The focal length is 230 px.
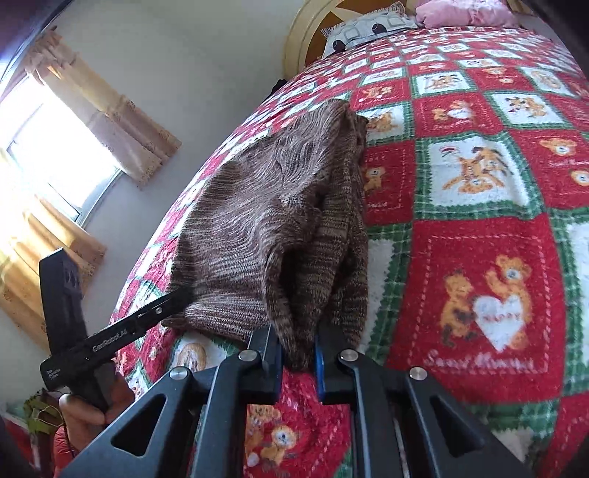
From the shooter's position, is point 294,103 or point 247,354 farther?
point 294,103

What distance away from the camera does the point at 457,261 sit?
91mm

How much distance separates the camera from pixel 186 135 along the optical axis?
1.307 meters

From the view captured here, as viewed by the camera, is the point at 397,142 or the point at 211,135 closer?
the point at 397,142

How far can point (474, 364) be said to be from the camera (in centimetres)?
6.2

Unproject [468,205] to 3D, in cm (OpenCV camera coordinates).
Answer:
(10.1, -2.8, 10.3)

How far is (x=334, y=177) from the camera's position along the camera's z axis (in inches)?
5.22

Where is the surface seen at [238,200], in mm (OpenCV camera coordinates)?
(-56, -51, 209)

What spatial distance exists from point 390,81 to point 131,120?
4.855ft

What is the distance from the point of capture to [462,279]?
0.281ft

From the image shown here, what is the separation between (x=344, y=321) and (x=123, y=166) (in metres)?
1.477

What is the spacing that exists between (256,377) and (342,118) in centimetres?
19.2

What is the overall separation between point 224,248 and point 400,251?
125 millimetres

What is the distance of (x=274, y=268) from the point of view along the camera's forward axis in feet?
0.318

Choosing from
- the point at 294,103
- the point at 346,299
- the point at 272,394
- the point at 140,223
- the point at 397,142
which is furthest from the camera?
the point at 140,223

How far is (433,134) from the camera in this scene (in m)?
0.149

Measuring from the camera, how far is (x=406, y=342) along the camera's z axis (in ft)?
0.285
